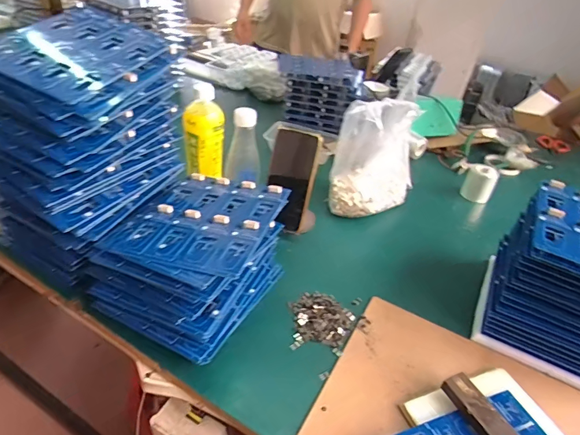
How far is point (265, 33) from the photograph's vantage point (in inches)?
69.51

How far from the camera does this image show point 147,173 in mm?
561

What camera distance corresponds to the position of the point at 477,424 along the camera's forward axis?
0.409m

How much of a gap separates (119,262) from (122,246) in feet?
0.064

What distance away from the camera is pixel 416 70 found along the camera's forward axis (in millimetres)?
1292

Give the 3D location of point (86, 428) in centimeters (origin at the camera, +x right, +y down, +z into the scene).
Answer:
(-51.3, 53.0, 101.0)

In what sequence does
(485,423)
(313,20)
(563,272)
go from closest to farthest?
1. (485,423)
2. (563,272)
3. (313,20)

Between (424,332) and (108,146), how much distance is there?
0.475 meters

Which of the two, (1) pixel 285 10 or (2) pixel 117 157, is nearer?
(2) pixel 117 157

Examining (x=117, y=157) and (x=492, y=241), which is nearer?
(x=117, y=157)

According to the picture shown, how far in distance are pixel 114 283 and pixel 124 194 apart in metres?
0.119

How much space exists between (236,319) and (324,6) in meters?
1.477

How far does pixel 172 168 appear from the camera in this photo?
0.592 meters

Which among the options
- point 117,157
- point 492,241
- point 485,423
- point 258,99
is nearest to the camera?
point 485,423

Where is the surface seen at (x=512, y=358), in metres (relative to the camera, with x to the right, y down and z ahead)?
(0.285, 0.180, 0.515)

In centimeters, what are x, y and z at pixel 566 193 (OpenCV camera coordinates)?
(36.0, -3.1, 52.2)

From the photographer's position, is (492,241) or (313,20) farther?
(313,20)

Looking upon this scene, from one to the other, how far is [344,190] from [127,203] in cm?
38.4

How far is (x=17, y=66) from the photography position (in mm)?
465

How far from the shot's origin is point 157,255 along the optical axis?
462mm

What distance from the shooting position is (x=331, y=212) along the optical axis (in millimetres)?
750

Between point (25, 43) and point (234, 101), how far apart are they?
74.4 centimetres

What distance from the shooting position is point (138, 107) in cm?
54.1
